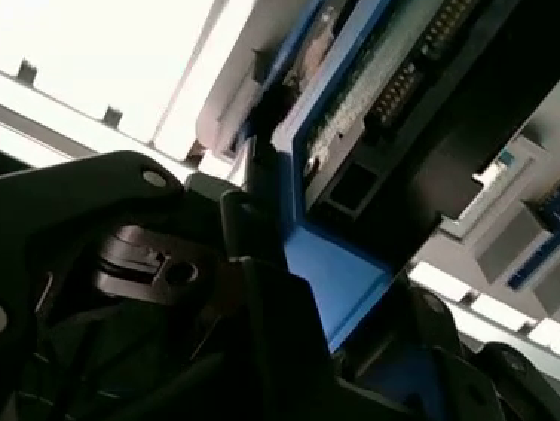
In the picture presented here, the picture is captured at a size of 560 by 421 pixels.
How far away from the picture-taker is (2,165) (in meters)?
1.173

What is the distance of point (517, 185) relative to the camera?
0.259m

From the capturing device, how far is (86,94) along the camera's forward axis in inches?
10.09

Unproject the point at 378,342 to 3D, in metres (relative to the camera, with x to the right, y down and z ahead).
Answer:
(0.022, 0.029, 0.129)

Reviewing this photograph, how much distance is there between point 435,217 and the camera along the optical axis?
113mm

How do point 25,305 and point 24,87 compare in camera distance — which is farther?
point 24,87

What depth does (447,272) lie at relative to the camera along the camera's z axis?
0.292 m

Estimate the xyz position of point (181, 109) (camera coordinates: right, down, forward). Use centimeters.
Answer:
(-4.3, -4.4, 26.0)

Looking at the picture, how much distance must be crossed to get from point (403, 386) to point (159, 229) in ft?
0.176

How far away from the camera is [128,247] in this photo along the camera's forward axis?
0.103 metres

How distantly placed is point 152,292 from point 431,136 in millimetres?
58

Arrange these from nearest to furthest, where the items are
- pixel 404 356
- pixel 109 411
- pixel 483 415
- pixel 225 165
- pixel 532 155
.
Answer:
pixel 109 411 < pixel 483 415 < pixel 404 356 < pixel 532 155 < pixel 225 165

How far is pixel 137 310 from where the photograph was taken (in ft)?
0.352

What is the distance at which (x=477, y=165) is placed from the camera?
108 millimetres

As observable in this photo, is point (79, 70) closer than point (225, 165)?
Yes

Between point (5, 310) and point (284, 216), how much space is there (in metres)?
0.066

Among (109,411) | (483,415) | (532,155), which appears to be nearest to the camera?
(109,411)

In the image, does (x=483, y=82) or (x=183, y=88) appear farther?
(x=183, y=88)

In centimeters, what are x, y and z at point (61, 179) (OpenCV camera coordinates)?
(-3.6, -0.5, 9.5)

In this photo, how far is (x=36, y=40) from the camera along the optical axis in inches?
9.66

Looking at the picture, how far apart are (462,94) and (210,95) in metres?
0.163

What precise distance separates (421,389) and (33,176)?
0.243 ft

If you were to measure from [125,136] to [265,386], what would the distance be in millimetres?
213
